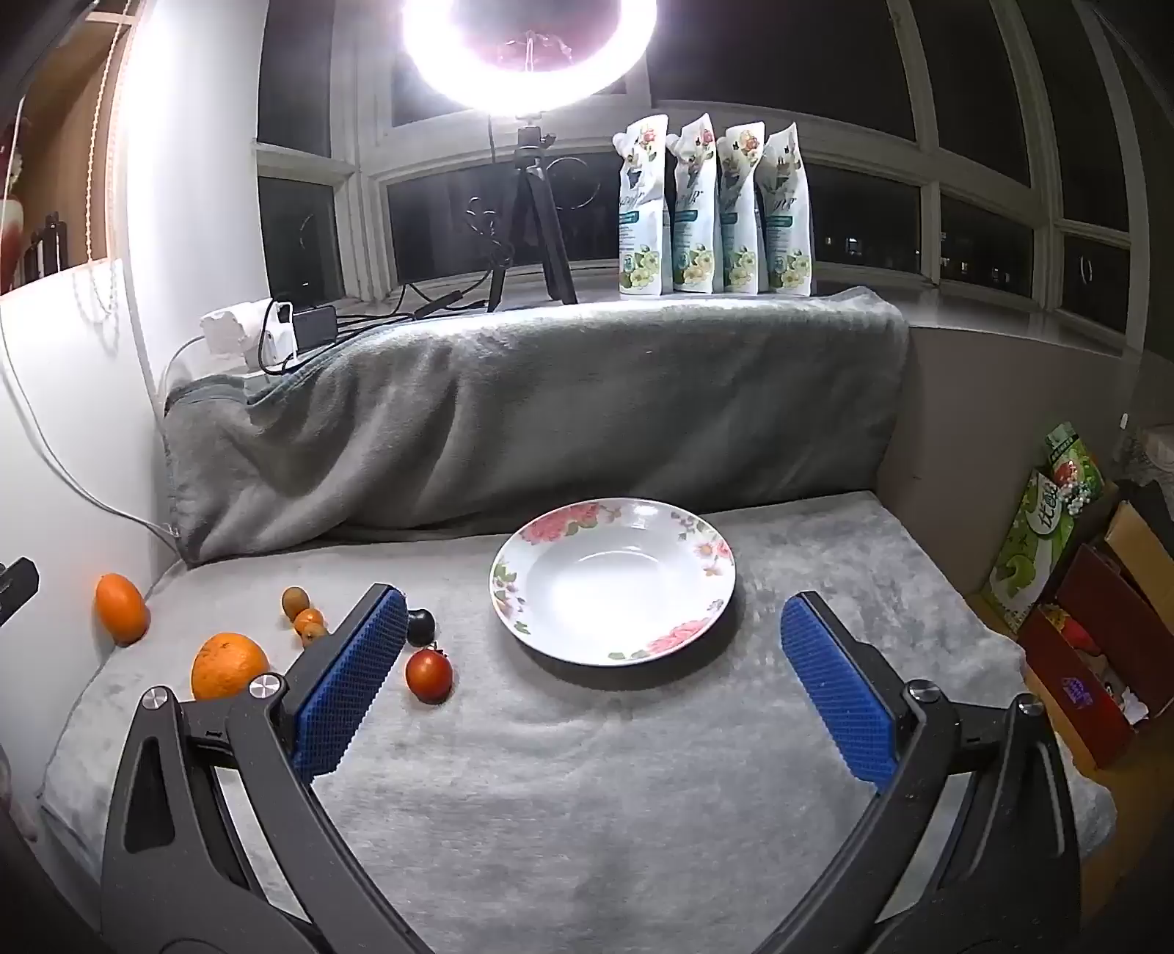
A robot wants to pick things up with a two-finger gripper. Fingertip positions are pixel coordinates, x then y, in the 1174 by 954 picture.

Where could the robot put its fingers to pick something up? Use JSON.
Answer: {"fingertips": [[396, 718], [473, 643]]}

